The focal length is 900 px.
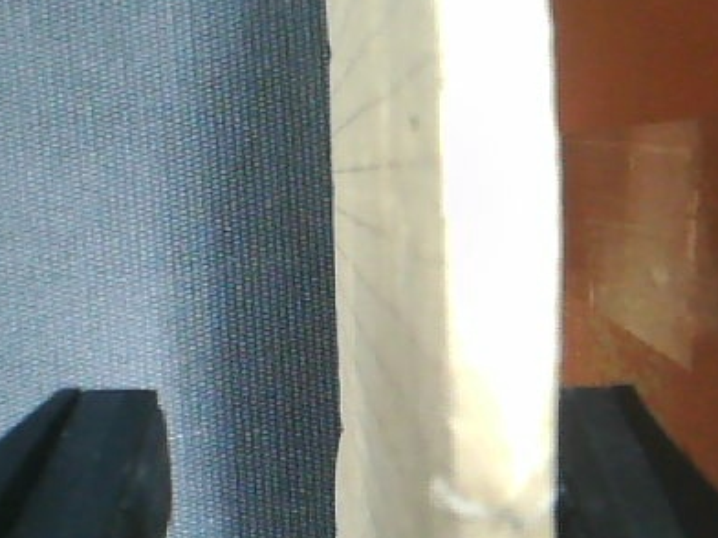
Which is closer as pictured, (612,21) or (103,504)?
(103,504)

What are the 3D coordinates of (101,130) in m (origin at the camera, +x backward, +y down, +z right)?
(-0.251, -0.039, -0.072)

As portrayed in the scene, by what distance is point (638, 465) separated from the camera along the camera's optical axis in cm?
9.5

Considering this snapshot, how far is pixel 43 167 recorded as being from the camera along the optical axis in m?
0.249

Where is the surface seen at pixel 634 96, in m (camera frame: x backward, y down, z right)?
(-0.183, -0.035, 0.056)

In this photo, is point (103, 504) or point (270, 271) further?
point (270, 271)

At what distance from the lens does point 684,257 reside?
0.170 metres

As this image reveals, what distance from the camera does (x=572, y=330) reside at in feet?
0.798

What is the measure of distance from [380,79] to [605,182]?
0.115 metres

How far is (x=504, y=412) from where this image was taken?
0.079 meters

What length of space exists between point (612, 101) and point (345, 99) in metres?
0.077

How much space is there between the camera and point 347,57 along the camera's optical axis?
13.6 centimetres

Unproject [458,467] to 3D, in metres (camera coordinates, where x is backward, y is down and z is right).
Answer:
(-0.081, 0.017, 0.009)

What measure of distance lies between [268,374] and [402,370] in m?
0.169

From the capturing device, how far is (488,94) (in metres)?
0.076

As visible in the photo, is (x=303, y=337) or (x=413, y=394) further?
(x=303, y=337)

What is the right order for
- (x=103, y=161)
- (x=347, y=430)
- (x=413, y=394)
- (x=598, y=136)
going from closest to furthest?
(x=413, y=394) < (x=347, y=430) < (x=598, y=136) < (x=103, y=161)

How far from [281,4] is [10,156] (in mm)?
87

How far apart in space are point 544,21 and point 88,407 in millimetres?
70

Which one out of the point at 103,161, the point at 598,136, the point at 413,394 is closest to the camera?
the point at 413,394

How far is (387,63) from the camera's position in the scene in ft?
0.327

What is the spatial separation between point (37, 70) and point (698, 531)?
217 millimetres

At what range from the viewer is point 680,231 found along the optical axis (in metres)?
0.170
